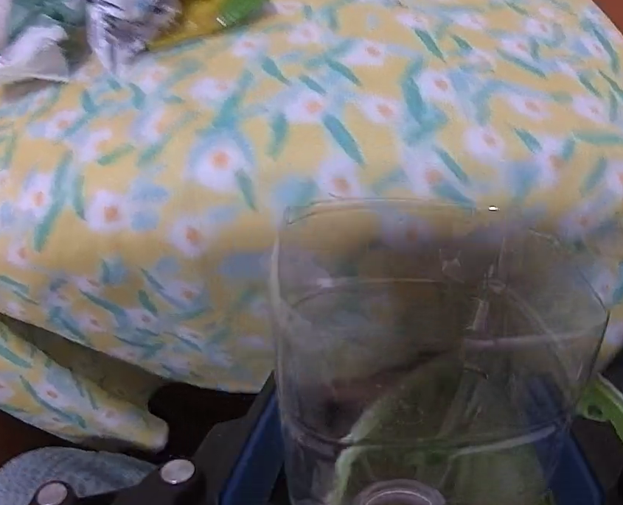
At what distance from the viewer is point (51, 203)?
0.164 metres

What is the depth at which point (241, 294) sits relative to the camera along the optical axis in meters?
0.196

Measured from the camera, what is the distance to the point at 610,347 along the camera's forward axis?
22.0 cm

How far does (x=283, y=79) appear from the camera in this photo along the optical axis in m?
0.181

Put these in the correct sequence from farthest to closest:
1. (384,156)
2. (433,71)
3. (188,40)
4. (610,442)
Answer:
(188,40) > (433,71) > (384,156) > (610,442)

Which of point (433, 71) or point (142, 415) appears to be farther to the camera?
point (142, 415)

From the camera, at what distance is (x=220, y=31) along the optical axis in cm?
21.1

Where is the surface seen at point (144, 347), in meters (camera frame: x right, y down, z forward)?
(-0.095, 0.051, 0.238)

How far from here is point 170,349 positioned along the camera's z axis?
0.240 m

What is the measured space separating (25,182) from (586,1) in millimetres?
319

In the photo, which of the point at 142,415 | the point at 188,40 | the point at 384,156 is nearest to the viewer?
the point at 384,156

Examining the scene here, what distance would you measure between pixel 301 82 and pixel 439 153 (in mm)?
66

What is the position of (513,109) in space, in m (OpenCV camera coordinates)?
(0.077, -0.058, 0.161)

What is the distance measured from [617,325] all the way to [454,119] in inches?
6.00

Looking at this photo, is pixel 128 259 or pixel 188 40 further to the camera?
pixel 188 40

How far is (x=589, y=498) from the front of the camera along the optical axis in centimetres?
6.2

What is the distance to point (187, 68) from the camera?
19.5 cm

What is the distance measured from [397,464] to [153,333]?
17.0 centimetres

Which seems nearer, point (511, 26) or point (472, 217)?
point (472, 217)

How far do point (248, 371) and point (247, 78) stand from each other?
0.563ft

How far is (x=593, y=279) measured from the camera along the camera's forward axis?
20.0 centimetres

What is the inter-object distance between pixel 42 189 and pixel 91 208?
3.0cm

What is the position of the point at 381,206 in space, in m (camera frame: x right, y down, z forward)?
(0.024, -0.016, 0.158)
